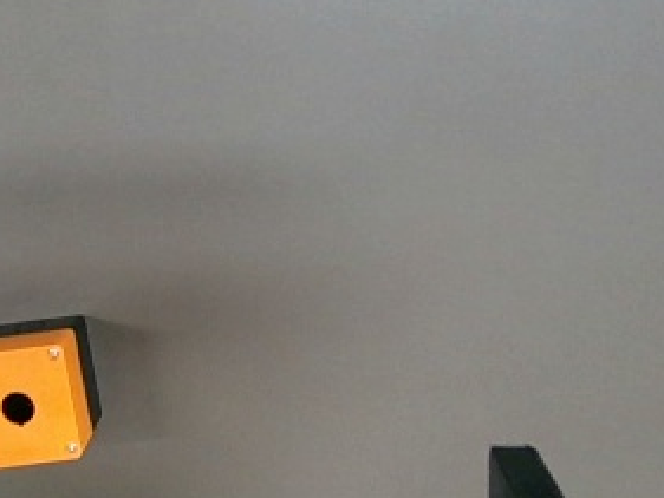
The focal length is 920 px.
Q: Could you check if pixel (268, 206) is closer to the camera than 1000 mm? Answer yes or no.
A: Yes.
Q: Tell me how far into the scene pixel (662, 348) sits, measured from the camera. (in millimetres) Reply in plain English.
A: The distance between the lens and pixel (662, 348) is 664 mm.
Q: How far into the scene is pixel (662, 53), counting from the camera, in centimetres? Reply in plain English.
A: The camera sees pixel (662, 53) at a depth of 61.4 cm.
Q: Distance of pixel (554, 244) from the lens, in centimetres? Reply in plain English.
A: Pixel (554, 244) sits 64.4 cm from the camera.
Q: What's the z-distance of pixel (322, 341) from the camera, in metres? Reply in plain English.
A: The z-distance from the camera to pixel (322, 341) is 0.657 m.
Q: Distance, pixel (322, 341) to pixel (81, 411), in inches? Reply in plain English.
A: Pixel (81, 411) lies at a distance from pixel (322, 341) of about 6.7 in.
